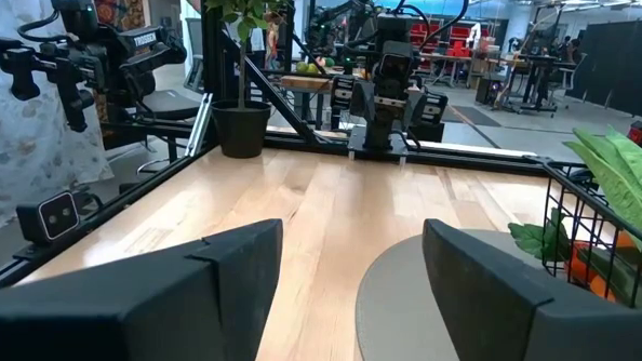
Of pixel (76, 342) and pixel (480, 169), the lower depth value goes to pixel (76, 342).
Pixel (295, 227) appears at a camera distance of 46 cm.
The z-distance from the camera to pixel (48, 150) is 162 cm.
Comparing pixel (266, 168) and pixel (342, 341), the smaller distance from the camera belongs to pixel (342, 341).
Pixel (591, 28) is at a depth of 410 cm.
